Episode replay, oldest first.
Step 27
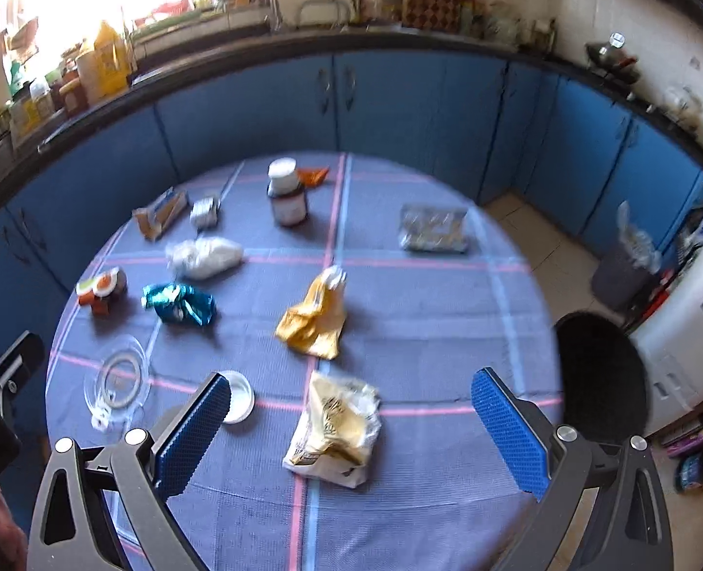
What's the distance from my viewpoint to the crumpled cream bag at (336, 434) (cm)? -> about 17.2 cm
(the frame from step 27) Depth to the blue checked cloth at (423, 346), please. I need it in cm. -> about 24.1 cm
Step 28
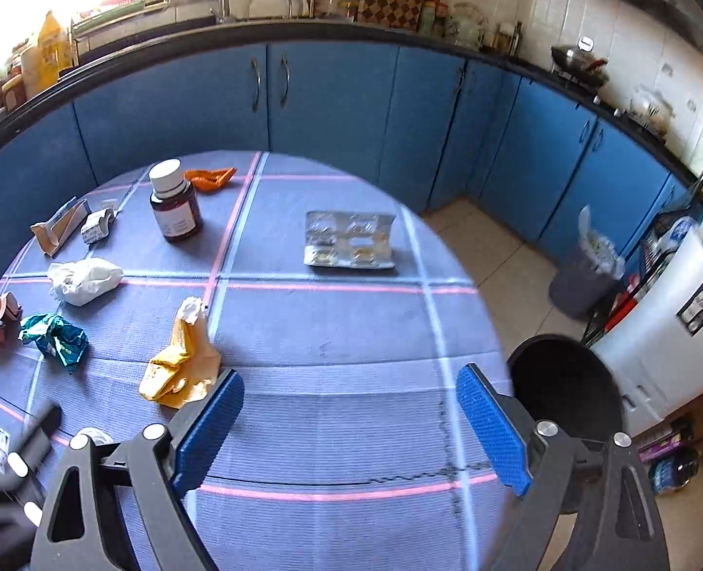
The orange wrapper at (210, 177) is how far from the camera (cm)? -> about 30.1 cm
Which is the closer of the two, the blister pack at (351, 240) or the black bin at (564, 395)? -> the blister pack
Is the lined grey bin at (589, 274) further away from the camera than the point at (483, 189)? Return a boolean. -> false
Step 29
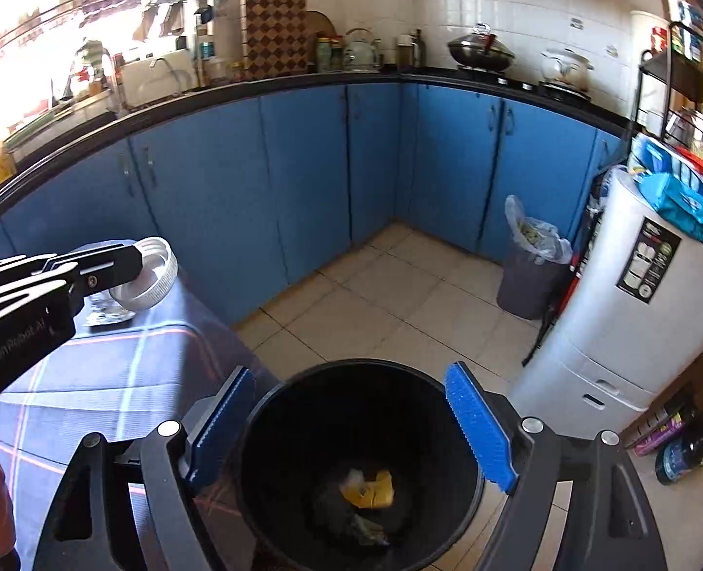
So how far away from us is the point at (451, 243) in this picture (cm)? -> about 137.6 cm
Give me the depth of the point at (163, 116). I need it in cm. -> about 52.1 cm
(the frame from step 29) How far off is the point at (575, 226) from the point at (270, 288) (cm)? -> about 118.7 cm
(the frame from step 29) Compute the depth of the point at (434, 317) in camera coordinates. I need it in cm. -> about 106.5 cm
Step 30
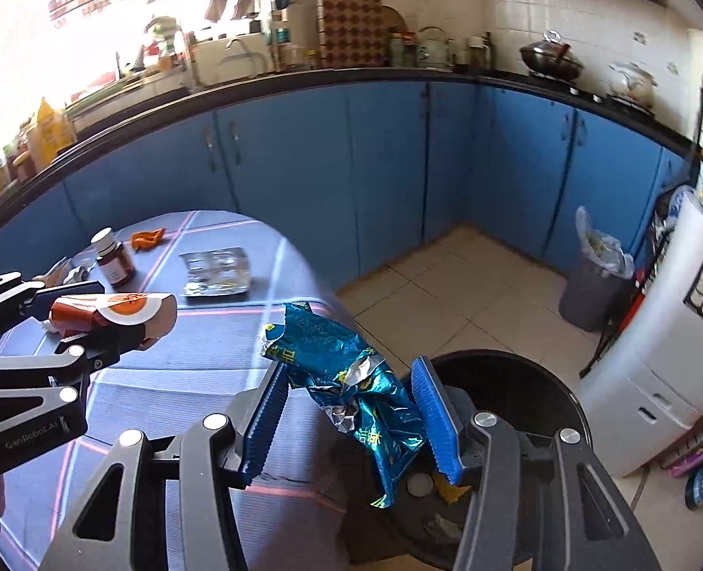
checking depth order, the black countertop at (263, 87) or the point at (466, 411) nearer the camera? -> the point at (466, 411)
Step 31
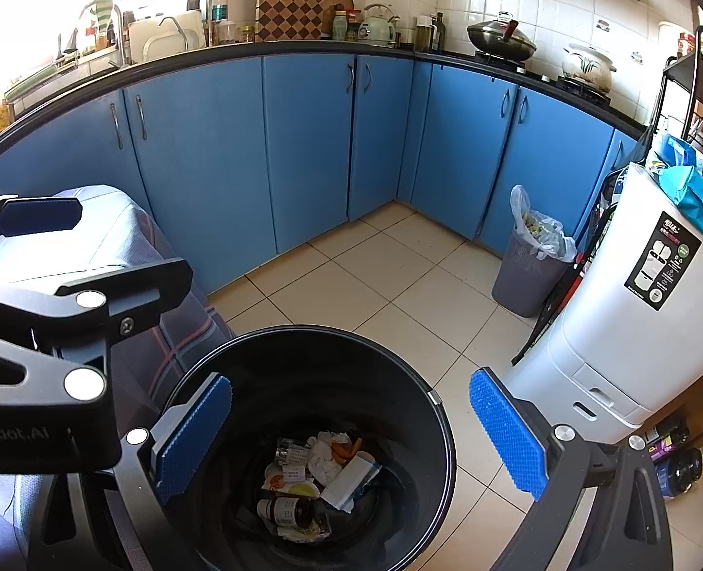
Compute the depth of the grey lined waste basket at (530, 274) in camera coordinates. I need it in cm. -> about 87.1 cm
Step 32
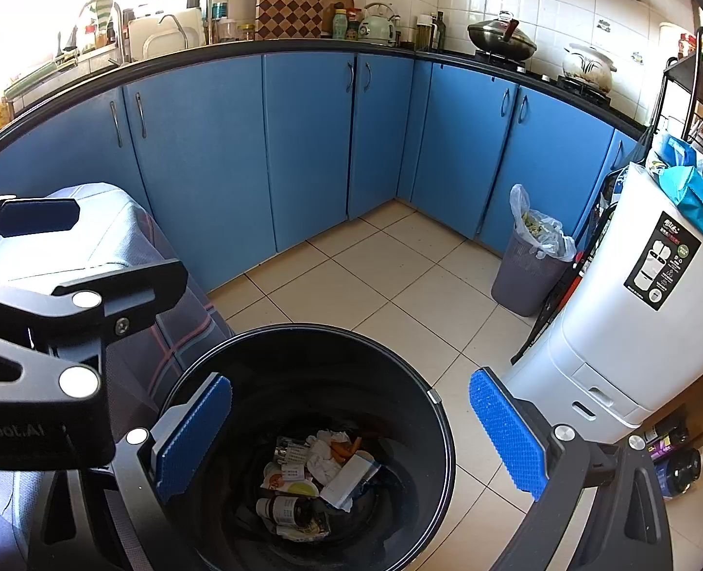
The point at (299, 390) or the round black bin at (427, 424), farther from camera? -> the point at (299, 390)
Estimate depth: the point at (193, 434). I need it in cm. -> about 6.9 cm
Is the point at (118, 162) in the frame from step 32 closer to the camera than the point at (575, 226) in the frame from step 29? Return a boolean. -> true
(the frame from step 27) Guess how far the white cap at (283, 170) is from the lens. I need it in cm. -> about 29.0 cm
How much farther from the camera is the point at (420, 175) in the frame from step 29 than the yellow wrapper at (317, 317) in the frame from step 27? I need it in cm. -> 104.2 cm
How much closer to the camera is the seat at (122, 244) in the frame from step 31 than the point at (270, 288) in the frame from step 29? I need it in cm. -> 85.5 cm
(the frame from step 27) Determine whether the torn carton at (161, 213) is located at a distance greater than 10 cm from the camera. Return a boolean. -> true
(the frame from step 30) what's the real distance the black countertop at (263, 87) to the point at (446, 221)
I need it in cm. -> about 103.6 cm
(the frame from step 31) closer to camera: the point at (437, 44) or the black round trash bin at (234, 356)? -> the black round trash bin at (234, 356)
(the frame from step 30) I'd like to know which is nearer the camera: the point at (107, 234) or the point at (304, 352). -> the point at (304, 352)
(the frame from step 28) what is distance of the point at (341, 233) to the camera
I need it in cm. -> about 24.3 cm
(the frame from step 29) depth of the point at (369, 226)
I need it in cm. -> about 137.3 cm
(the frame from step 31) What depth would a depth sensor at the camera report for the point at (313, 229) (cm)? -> about 115.0 cm
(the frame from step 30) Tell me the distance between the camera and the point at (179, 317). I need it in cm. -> about 25.0 cm
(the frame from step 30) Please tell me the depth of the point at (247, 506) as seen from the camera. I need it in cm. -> about 13.0 cm
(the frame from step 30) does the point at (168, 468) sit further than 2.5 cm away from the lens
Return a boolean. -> true
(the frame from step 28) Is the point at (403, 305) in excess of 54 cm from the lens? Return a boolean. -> false
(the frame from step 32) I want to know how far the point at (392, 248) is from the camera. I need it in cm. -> about 121.9 cm
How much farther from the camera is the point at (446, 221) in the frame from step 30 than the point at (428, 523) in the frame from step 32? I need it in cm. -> 120.8 cm
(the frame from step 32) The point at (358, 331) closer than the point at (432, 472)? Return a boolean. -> false
